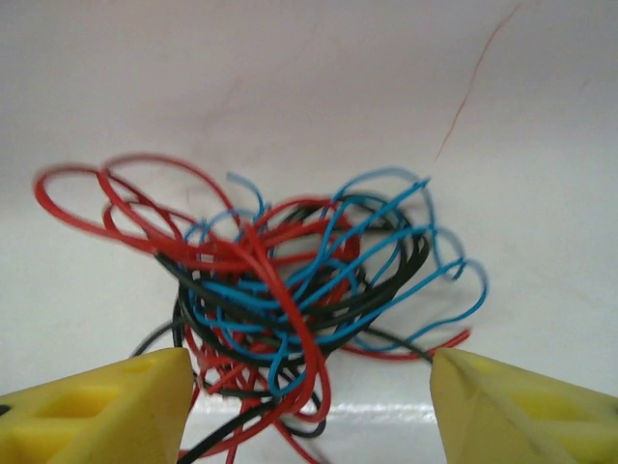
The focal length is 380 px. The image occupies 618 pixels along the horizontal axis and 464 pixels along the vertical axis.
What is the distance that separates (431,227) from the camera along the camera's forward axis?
0.511ft

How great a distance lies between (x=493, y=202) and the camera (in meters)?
0.162

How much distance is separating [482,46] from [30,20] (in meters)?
0.244

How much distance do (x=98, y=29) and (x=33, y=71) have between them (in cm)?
4.8

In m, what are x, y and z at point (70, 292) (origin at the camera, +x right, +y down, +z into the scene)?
(-0.133, 0.034, 0.212)

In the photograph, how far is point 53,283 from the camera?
21.5 centimetres

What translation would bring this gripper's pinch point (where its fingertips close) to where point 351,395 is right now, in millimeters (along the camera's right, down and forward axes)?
(20, 43, 82)

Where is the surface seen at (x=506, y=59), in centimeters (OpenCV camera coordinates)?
(8.5, -7.3, 16.0)

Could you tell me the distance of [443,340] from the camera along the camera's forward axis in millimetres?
167

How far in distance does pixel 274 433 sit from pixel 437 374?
0.125 m

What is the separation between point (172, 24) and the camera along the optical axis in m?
0.196

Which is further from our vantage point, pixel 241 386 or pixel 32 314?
pixel 32 314

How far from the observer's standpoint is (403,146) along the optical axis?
0.559 feet

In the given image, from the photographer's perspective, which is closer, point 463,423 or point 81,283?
point 463,423

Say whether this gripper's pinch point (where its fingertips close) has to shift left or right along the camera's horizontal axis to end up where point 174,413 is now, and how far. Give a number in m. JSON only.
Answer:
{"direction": "left", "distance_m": 0.031}

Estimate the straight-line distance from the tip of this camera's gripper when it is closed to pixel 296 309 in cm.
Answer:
2.7

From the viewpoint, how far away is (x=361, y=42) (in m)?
0.174

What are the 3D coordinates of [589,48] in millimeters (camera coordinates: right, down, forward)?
(115, -75, 153)

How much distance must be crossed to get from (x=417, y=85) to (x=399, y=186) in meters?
0.045

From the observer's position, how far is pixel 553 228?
0.157m

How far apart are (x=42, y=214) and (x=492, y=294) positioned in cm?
24.1

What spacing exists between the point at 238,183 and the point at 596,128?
15.7 cm

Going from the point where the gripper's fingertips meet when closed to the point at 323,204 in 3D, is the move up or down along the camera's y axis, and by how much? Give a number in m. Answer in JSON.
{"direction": "up", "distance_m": 0.045}

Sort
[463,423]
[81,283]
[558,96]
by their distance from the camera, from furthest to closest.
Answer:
[81,283], [558,96], [463,423]

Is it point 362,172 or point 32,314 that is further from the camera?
point 32,314

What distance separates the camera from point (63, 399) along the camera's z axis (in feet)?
0.227

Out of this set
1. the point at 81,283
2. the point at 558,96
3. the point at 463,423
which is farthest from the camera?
the point at 81,283
